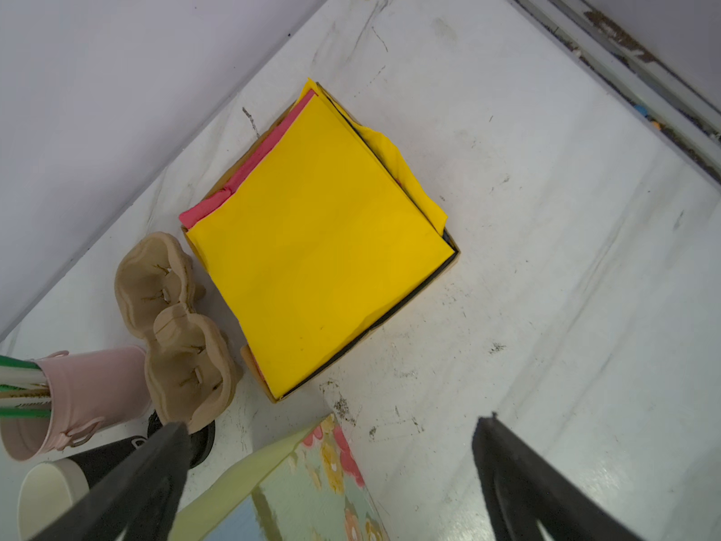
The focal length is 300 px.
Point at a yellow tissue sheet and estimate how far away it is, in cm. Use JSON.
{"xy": [320, 243], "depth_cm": 29.0}
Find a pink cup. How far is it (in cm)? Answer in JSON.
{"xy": [97, 384], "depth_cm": 33.7}
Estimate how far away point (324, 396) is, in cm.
31.7
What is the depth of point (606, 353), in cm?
24.0
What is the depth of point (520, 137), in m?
0.28
